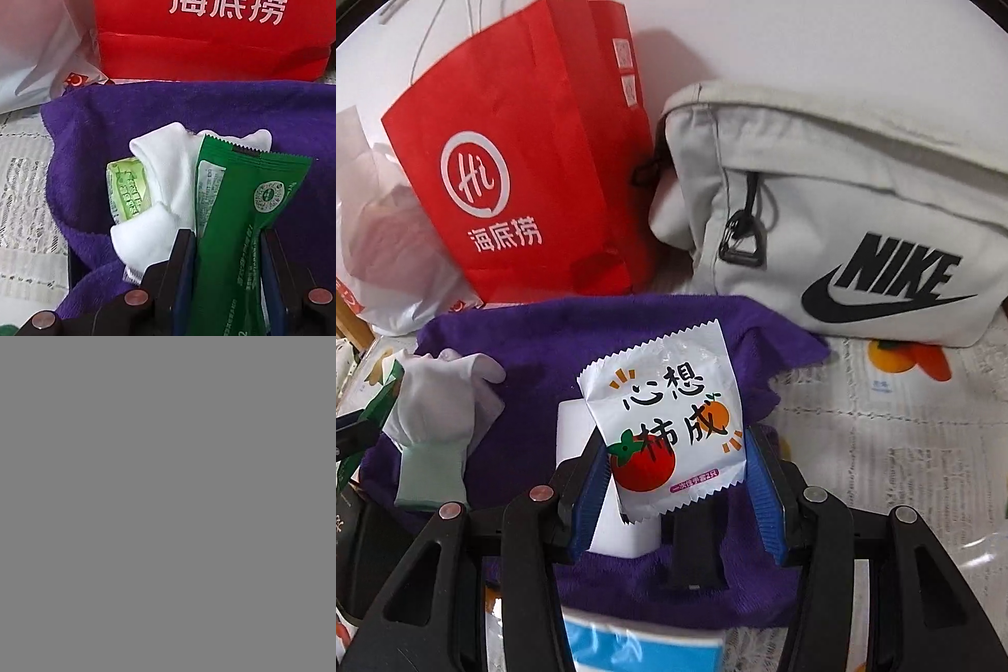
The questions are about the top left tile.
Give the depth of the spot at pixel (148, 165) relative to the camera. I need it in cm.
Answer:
Close to 15.4cm.
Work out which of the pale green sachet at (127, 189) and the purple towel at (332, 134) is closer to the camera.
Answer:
The pale green sachet is in front.
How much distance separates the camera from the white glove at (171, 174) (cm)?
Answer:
It's about 14.9cm away.
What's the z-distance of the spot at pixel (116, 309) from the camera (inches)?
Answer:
2.9in.
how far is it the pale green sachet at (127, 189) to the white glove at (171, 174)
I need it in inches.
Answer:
The distance is about 2.1in.
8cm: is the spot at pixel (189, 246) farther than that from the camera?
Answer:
yes
